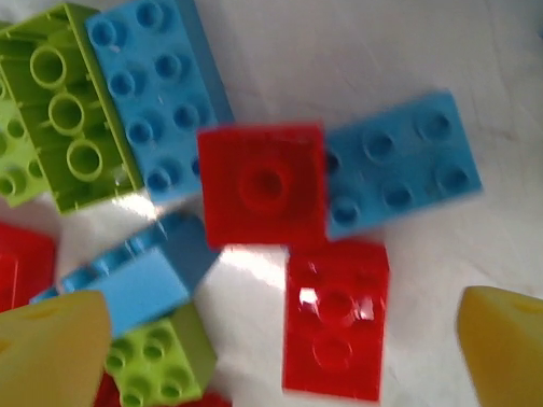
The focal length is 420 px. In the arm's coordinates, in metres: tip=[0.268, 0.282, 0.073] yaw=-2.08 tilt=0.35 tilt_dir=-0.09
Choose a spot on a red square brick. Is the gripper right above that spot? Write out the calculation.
Red square brick: pixel (261, 185)
Spot straight below the gripper: (300, 244)
Error right in the picture ≈ -0.009 m
Error up in the picture ≈ 0.022 m
Picture right, in the arm's axes = (cos(yaw), sin(yaw)) = (cos(-2.08), sin(-2.08)) = (-0.487, -0.873)
Picture up, in the arm's axes = (-sin(yaw), cos(yaw)) = (0.873, -0.487)
Move = error right × picture right + error up × picture up = -0.009 × (-0.487, -0.873) + 0.022 × (0.873, -0.487) = (0.024, -0.003) m
Target = tip + move = (0.268, 0.282) + (0.024, -0.003) = (0.292, 0.279) m
Distance to move = √(0.024² + (-0.003)²) = 0.024 m
Lined up (within 0.02 m)? 0.024 ≥ 0.02, so no
